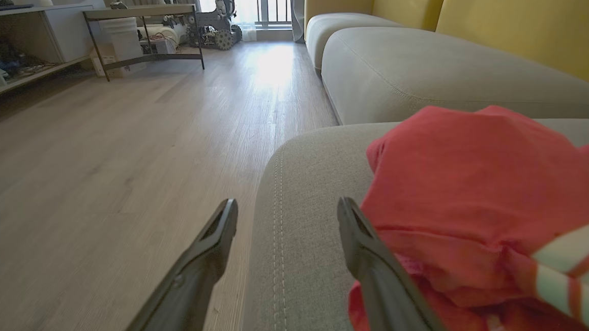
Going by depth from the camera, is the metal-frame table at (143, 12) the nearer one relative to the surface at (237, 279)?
no
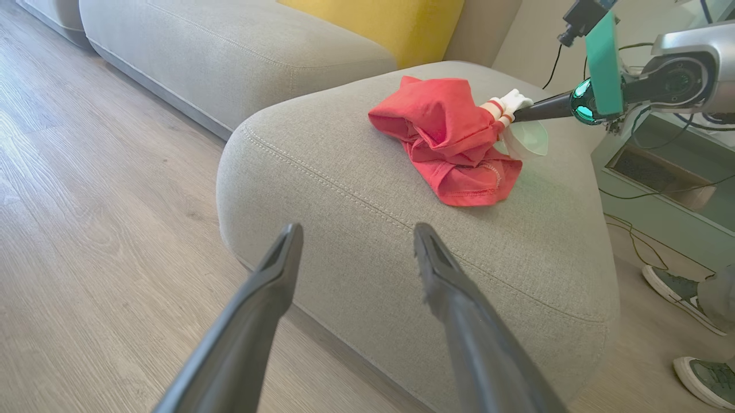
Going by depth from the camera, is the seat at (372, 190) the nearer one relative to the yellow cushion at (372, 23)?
yes
